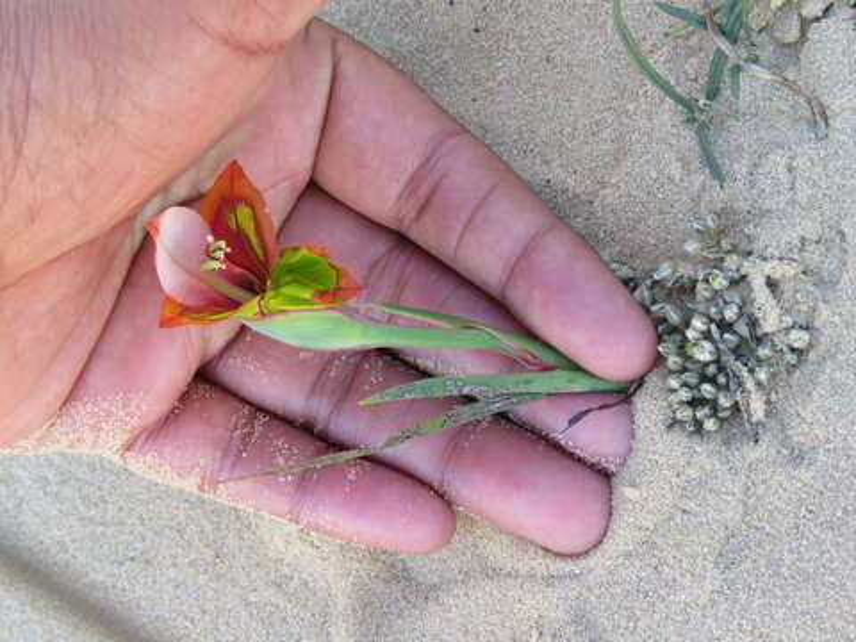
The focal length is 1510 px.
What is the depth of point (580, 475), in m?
0.29
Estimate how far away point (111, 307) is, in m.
0.29
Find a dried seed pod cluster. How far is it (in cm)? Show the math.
Location: (712, 330)
Edges: (694, 222), (737, 414)
Span in pixels = √((737 − 694)² + (414 − 222)²) = 197 px
True span ≈ 3.6 cm
Depth = focal length × true span / span in pixels = 1510 × 3.6 / 197 = 27.6 cm
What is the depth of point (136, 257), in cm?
28.9
